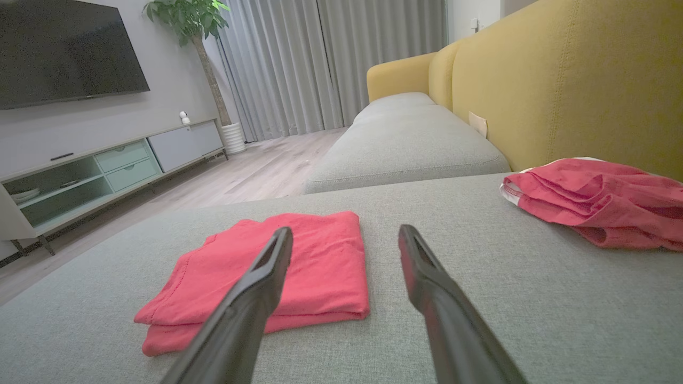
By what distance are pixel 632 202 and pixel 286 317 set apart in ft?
1.042

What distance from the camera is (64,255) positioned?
1.486m

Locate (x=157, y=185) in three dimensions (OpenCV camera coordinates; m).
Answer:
(-1.847, -0.271, 2.595)

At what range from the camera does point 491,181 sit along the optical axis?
422 millimetres

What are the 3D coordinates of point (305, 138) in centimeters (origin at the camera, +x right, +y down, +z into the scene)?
(-48.0, -99.2, 348.6)

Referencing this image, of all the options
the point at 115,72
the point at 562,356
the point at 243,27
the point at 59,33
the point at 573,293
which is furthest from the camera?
the point at 243,27

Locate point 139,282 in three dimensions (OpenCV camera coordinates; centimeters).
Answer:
(-26.9, 9.2, 34.1)

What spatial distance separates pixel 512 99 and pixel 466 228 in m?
0.541

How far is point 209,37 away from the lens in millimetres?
3360

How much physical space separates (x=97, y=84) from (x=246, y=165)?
1.296 m

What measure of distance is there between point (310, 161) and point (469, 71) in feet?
4.842

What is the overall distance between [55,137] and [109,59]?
32.07 inches

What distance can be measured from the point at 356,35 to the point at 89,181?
10.522 feet

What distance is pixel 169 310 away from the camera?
24.1 cm

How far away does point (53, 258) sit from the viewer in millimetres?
1470

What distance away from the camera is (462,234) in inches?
11.49

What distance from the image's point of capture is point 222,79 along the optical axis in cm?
371.9

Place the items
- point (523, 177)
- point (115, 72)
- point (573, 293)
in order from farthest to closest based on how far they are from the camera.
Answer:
point (115, 72)
point (523, 177)
point (573, 293)

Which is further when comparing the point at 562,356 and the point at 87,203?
the point at 87,203

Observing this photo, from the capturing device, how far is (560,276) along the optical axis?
0.722ft

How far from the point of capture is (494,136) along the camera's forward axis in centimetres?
78.6

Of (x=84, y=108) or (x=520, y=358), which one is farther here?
(x=84, y=108)

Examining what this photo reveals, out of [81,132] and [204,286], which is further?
[81,132]
